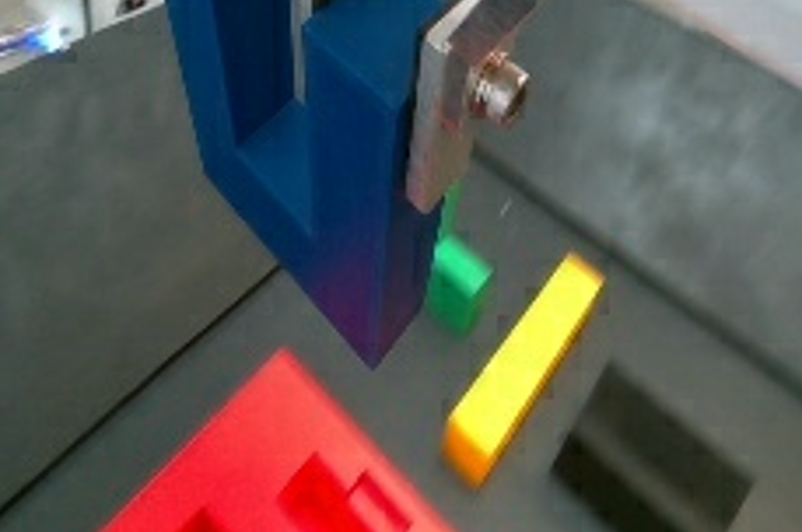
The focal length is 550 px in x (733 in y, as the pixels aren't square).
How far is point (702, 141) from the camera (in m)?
0.567
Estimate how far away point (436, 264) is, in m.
0.499
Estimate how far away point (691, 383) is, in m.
0.506
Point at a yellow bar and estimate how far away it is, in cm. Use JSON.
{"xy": [488, 414], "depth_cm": 42.2}
